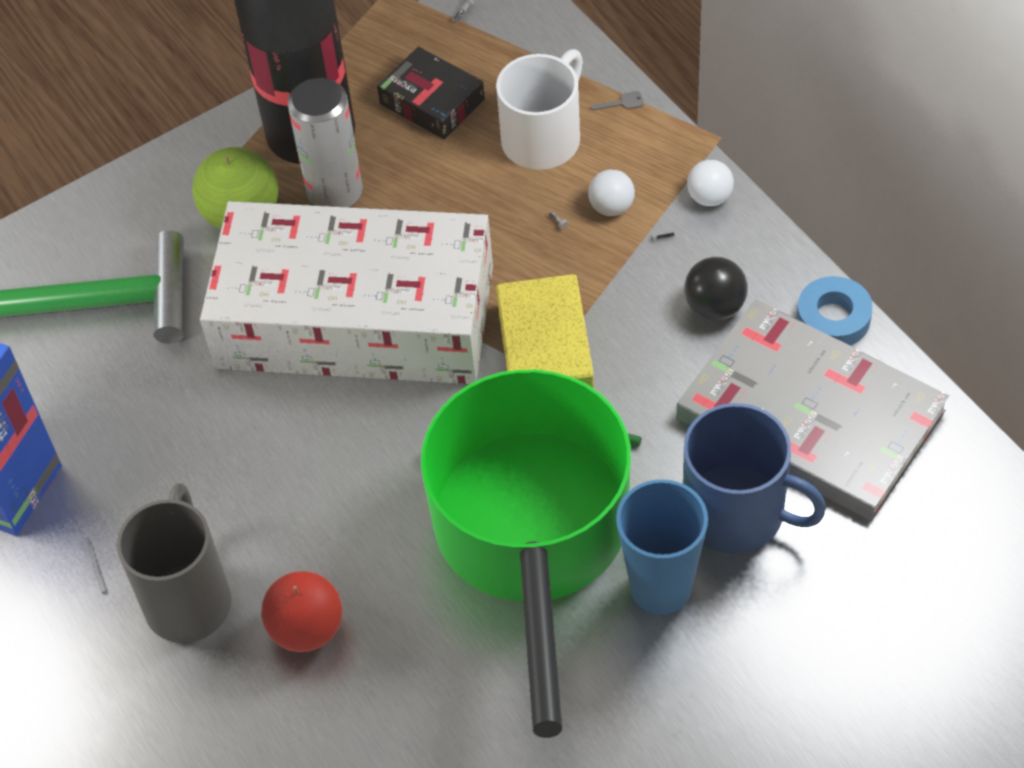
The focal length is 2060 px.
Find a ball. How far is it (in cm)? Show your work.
Position in the image: (715, 288)
Endpoints: (684, 288), (747, 288)
Size in the image = 747 - 684 = 63 px
Real size ≈ 5.5 cm
Distance from the camera = focal length × real size / size in the image = 2060 × 5.5 / 63 = 179.8 cm
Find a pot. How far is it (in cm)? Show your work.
Position in the image: (523, 490)
Endpoints: (436, 538), (611, 563)
Size in the image = √((611 - 436)² + (563 - 538)²) = 177 px
Real size ≈ 14.6 cm
Distance from the camera = focal length × real size / size in the image = 2060 × 14.6 / 177 = 169.9 cm
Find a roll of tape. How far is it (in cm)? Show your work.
Position in the image: (839, 296)
Endpoints: (803, 289), (870, 322)
Size in the image = √((870 - 803)² + (322 - 289)²) = 75 px
Real size ≈ 6.7 cm
Distance from the camera = focal length × real size / size in the image = 2060 × 6.7 / 75 = 184.0 cm
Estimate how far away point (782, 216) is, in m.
1.911
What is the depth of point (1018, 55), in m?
1.915
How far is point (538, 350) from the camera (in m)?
1.797
